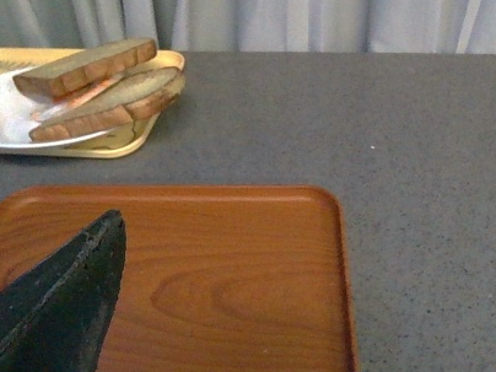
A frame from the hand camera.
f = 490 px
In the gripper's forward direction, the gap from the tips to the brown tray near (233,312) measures 6.2 in.
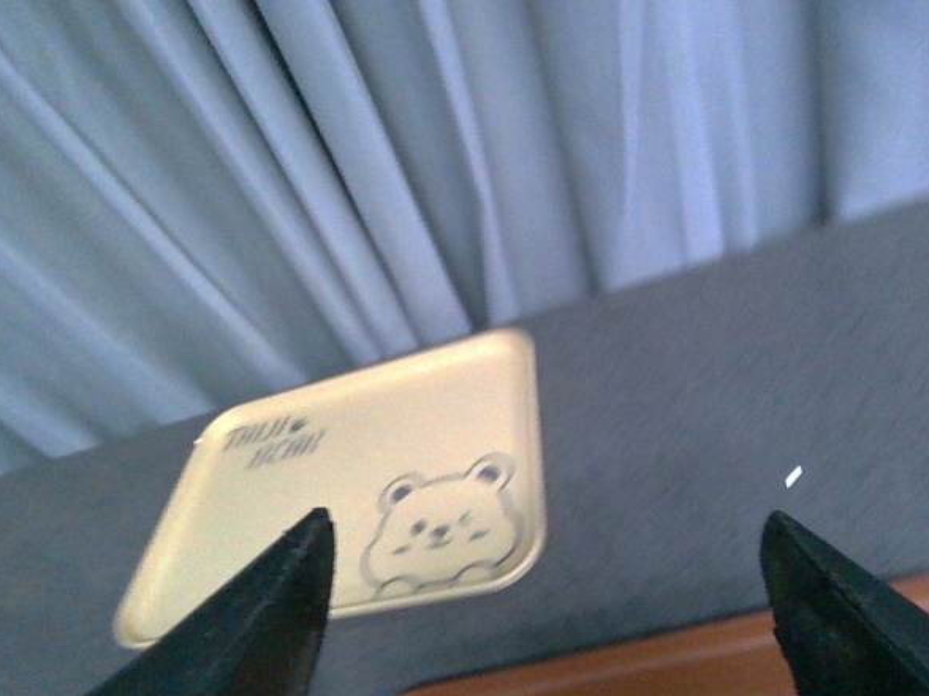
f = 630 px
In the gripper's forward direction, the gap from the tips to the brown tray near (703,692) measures 3.9 in.
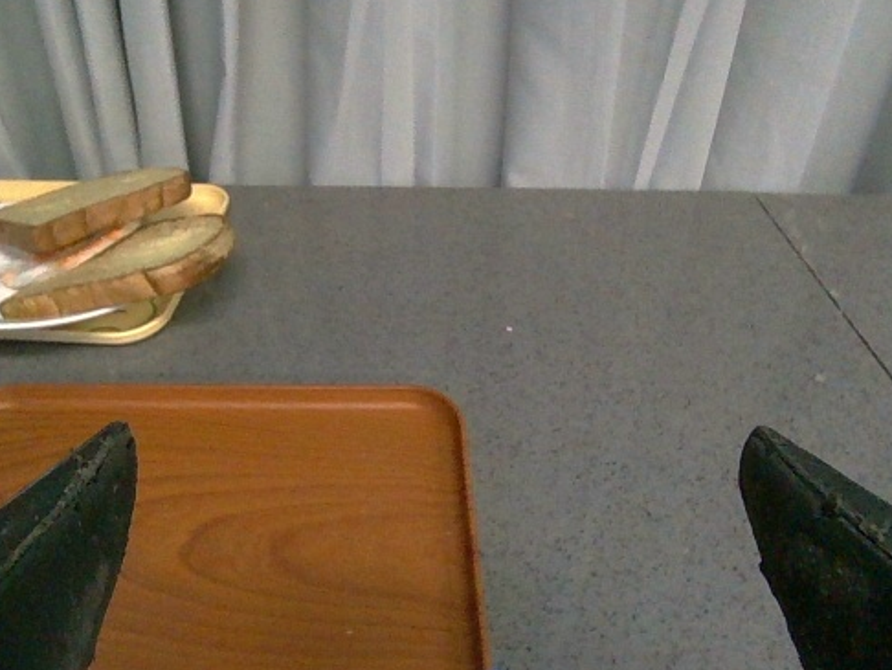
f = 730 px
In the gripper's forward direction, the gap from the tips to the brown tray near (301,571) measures 6.2 in.
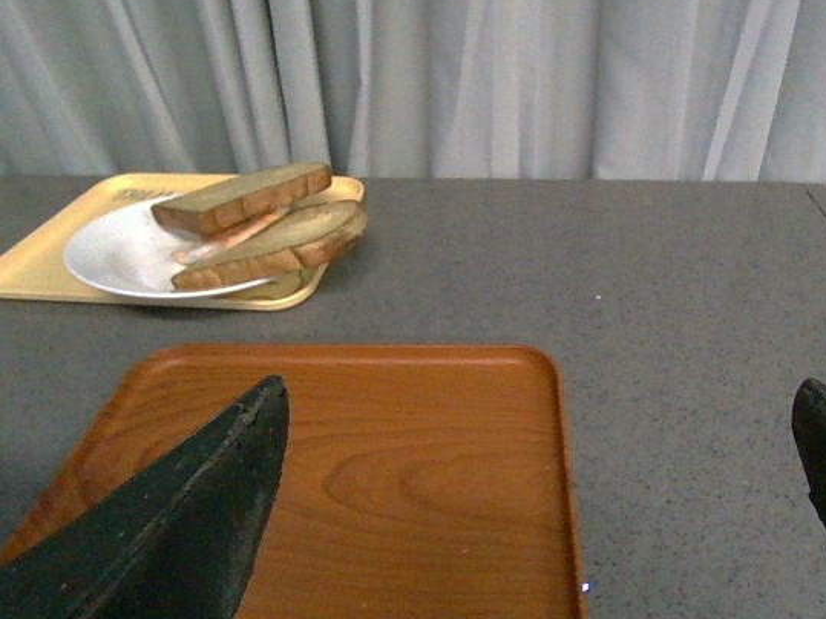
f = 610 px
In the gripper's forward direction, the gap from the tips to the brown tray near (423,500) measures 6.2 in.
